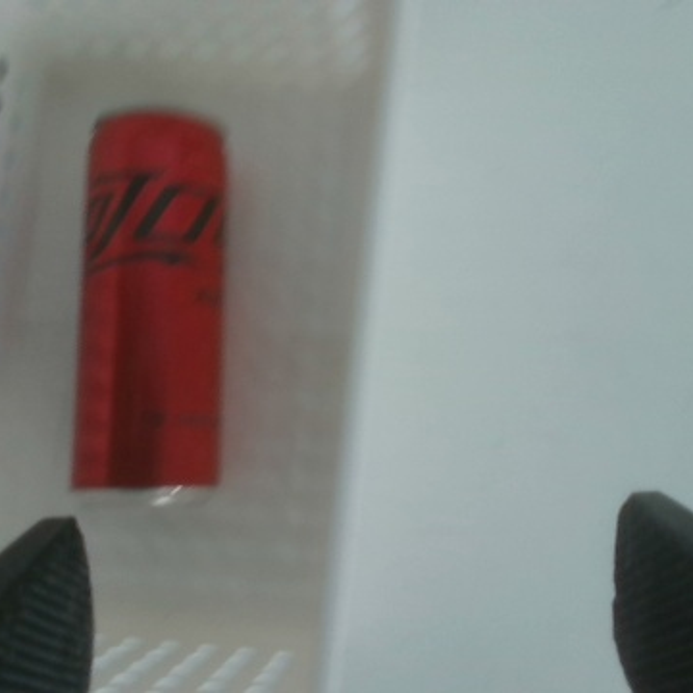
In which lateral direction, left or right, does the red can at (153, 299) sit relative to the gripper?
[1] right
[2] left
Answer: [2] left
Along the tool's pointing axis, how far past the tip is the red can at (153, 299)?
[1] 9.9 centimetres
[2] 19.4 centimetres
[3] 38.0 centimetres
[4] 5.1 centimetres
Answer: [2] 19.4 centimetres
